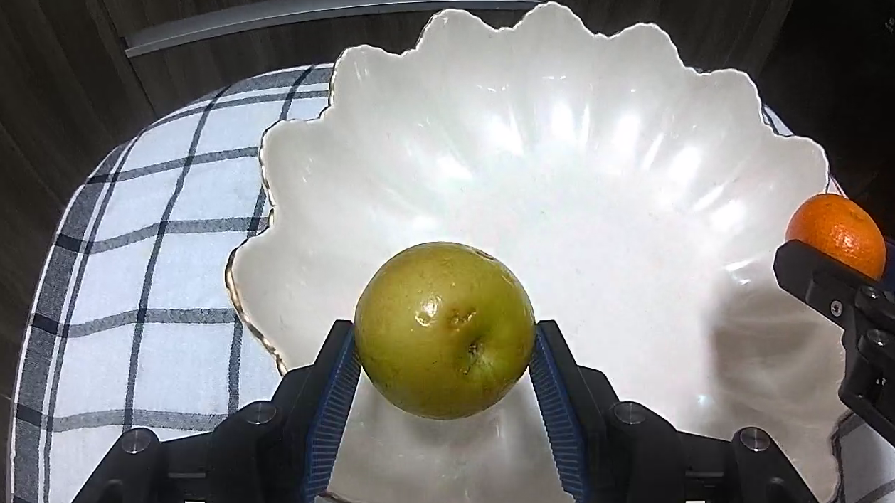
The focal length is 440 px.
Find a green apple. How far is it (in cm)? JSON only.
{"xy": [442, 321], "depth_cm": 9.7}
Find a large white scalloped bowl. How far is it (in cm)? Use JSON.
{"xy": [632, 183], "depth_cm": 23.6}
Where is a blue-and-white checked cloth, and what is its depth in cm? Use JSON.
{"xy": [134, 337], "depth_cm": 17.8}
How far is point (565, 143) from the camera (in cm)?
24.6
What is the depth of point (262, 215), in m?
0.223
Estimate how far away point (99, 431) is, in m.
0.147
